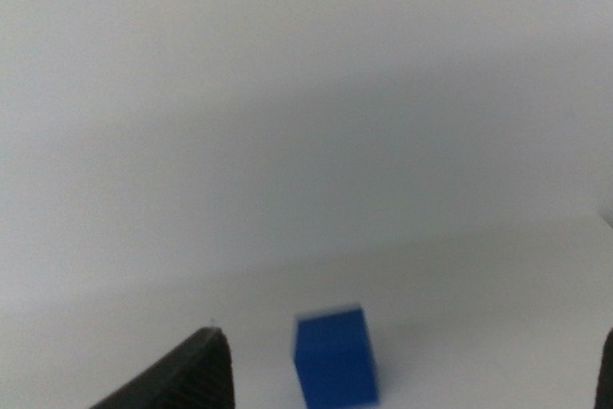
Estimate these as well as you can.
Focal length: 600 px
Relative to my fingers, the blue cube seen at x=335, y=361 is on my left.
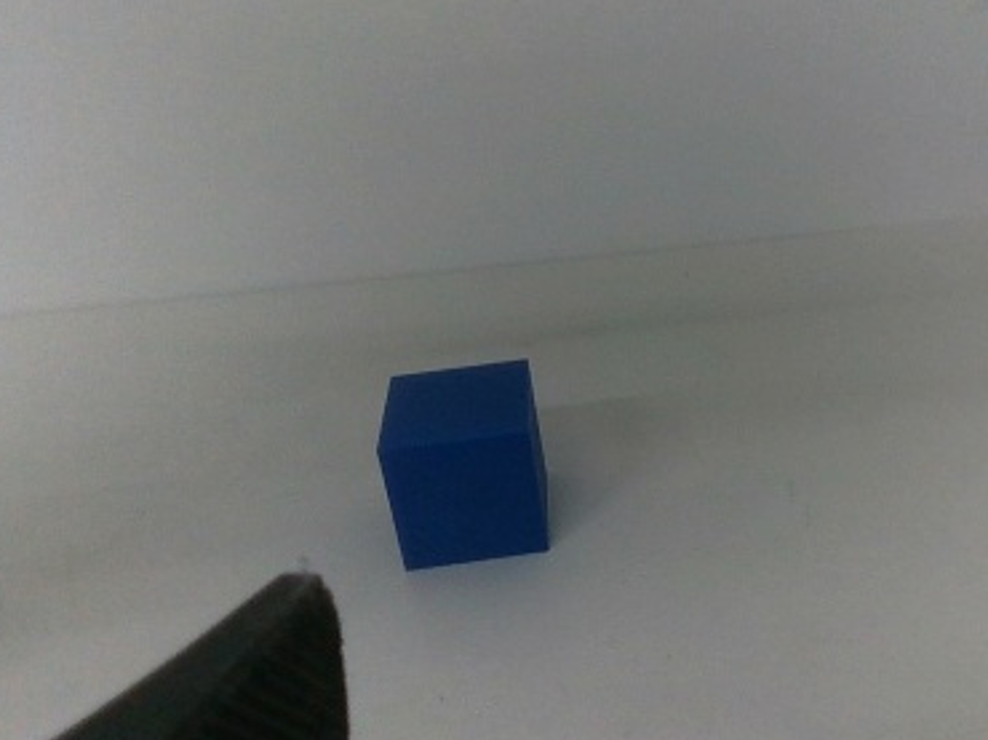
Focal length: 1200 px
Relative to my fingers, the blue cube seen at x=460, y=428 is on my left.
